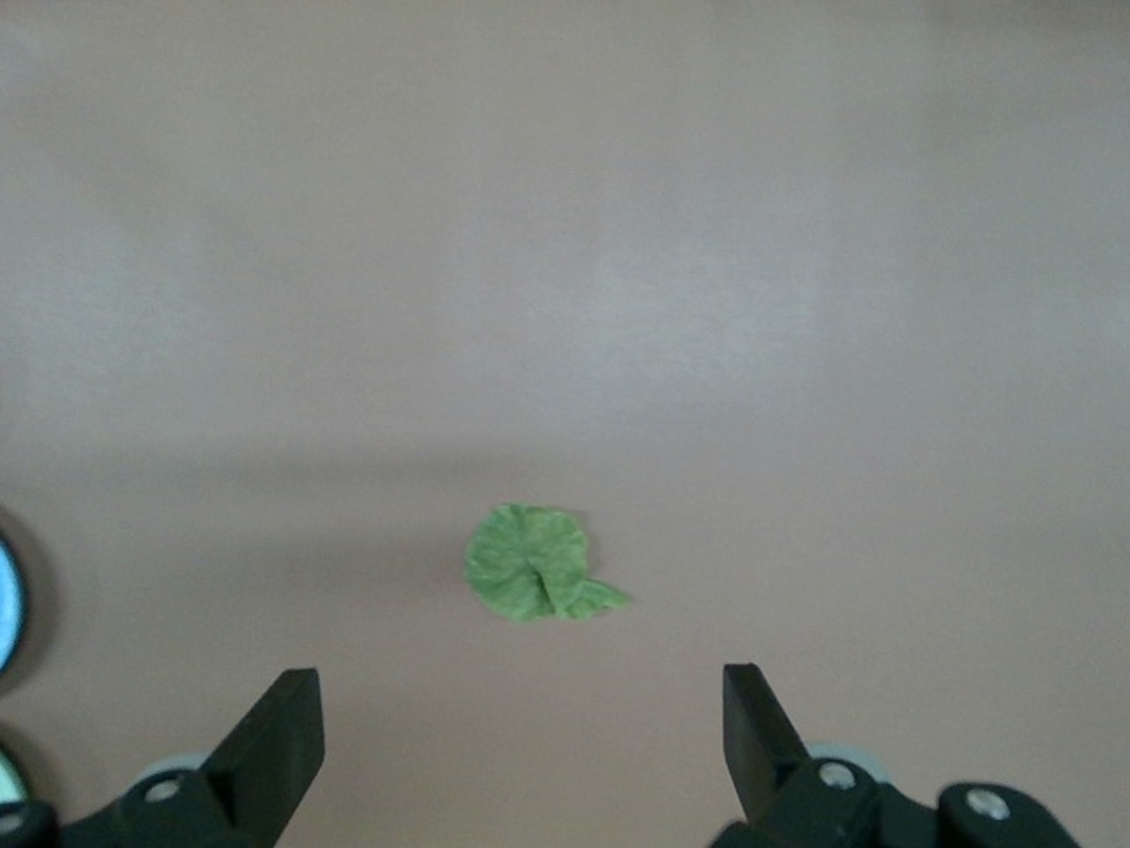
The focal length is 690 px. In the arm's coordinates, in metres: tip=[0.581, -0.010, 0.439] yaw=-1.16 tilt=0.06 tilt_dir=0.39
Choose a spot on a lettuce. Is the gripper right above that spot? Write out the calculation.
Lettuce: at (537, 567)
Going straight down, the gripper lands at: (552, 465)
Error right in the image ≈ -0.014 m
Error up in the image ≈ -0.089 m
Image right, in the arm's axes = (cos(yaw), sin(yaw)) = (cos(-1.16), sin(-1.16)) = (0.399, -0.917)
Image up, in the arm's axes = (-sin(yaw), cos(yaw)) = (0.917, 0.399)
Move = error right * image right + error up * image up = -0.014 * (0.399, -0.917) + (-0.089) * (0.917, 0.399) = (-0.087, -0.023) m
New position = tip + move = (0.581, -0.010) + (-0.087, -0.023) = (0.494, -0.033) m
Length of the move = sqrt((-0.087)^2 + (-0.023)^2) = 0.090 m
Lined up (within 0.02 m)? 0.090 >= 0.02, so no
